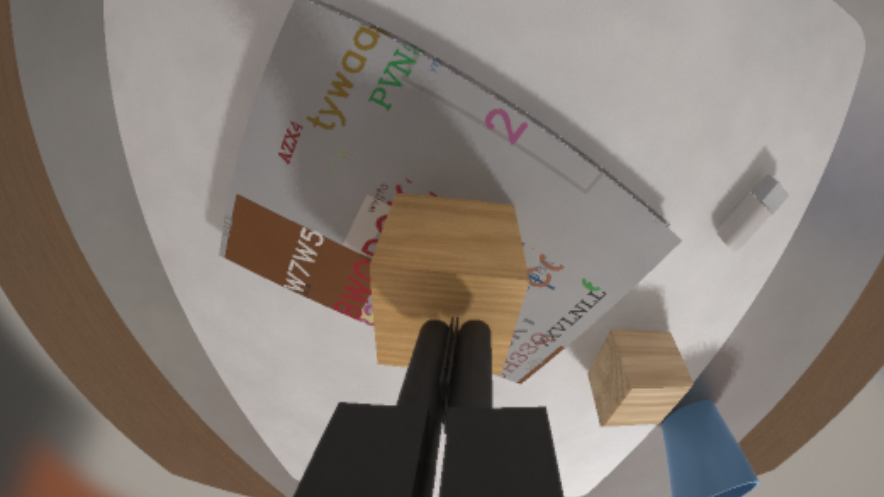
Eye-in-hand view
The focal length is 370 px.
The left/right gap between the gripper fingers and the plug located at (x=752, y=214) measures 15 cm right.
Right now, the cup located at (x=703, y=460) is 27 cm from the gripper tips.
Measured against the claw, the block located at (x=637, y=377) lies right.
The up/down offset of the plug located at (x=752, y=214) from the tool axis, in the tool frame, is 4 cm up.
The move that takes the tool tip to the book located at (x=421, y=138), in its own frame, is 1 cm left, 7 cm up and 4 cm forward.
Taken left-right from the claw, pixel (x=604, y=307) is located 7 cm right.
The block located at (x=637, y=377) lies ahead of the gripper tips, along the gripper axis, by 6 cm.
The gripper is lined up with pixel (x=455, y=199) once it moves 0 cm left and 4 cm up.
